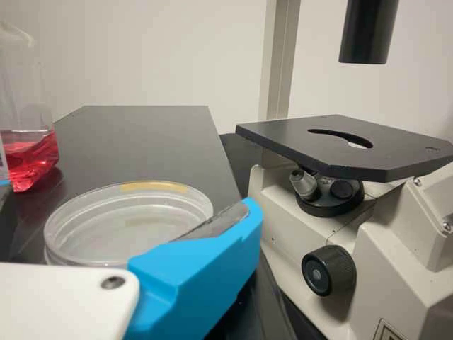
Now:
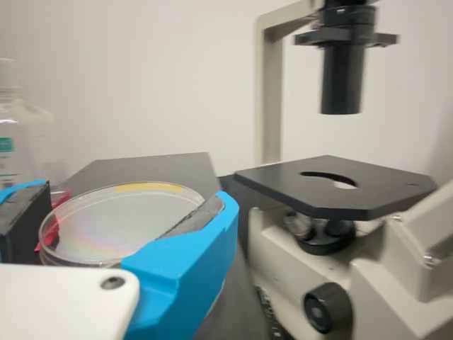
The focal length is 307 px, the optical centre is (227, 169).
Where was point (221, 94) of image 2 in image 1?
[224, 46]
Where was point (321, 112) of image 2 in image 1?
[341, 60]
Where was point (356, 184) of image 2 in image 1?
[371, 145]
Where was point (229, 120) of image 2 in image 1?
[232, 76]
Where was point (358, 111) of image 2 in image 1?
[383, 61]
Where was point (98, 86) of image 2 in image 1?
[92, 27]
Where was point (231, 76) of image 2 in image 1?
[237, 26]
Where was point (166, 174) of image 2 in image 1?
[163, 125]
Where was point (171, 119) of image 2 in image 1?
[170, 70]
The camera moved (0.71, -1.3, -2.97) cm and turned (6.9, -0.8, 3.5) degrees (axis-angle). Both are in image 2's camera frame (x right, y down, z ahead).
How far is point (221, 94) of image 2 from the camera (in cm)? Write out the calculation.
Same point in image 1: (224, 46)
Lens distortion: small
Without the rotation = (224, 46) rotated by (-6.9, 0.8, -3.5) degrees = (222, 87)
Parallax in y = 87 - 94 = -7 px, too small to triangulate
Depth by eye ~ 111.3 cm
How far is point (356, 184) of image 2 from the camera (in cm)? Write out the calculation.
Same point in image 1: (371, 145)
Lens distortion: small
Without the rotation = (371, 145) rotated by (-6.9, 0.8, -3.5) degrees = (375, 173)
Parallax in x = 375 - 356 = 19 px
Pixels from centre = 375 - 227 = 148 px
Depth = (focal length * move right - pixels from centre * move ahead) / parallax = (307 * 0.71 - 148 * (-2.97)) / 19 = (217.97 - (-439.56)) / 19 = 657.53 / 19 = 34.6 cm
